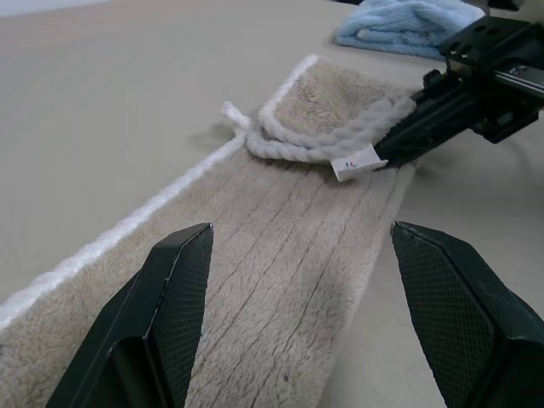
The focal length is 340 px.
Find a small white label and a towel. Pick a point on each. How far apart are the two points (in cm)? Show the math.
Small white label: pixel (365, 161), depth ≈ 18.3 cm
Towel: pixel (410, 27), depth ≈ 40.6 cm
Offset across the image ≈ 22.7 cm
Depth offset = 40.6 − 18.3 = 22.3 cm
Total distance = √(offset across the image² + depth offset²) = √(22.7² + 22.3²) = 31.8 cm
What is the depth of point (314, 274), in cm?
14.7
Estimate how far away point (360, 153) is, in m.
0.186
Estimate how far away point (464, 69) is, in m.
0.178
